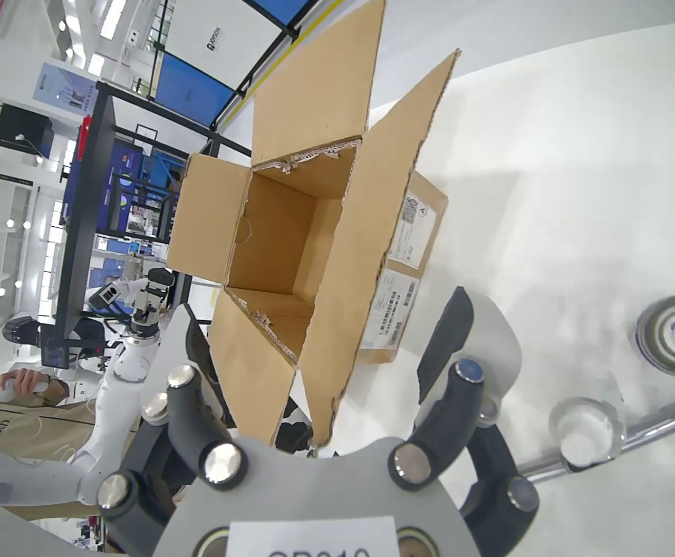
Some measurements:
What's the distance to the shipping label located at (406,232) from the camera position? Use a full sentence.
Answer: The shipping label located at (406,232) is at a depth of 29.2 cm.
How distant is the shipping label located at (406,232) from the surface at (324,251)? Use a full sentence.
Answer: Taking depth into account, the surface at (324,251) and the shipping label located at (406,232) are 23.6 cm apart.
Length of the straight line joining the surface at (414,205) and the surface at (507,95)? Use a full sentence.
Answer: The segment joining the surface at (414,205) and the surface at (507,95) has a length of 17.6 cm.
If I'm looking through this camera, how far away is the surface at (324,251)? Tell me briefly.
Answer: The surface at (324,251) is at a depth of 50.6 cm.
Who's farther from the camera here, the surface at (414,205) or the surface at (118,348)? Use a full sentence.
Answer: Of the surface at (414,205) and the surface at (118,348), the one with the larger depth is the surface at (118,348).
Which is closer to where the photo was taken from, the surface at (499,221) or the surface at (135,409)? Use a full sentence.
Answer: Comparing the surface at (499,221) and the surface at (135,409), the smaller distance from the camera belongs to the surface at (499,221).
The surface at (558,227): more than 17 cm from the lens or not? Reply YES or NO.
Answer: YES
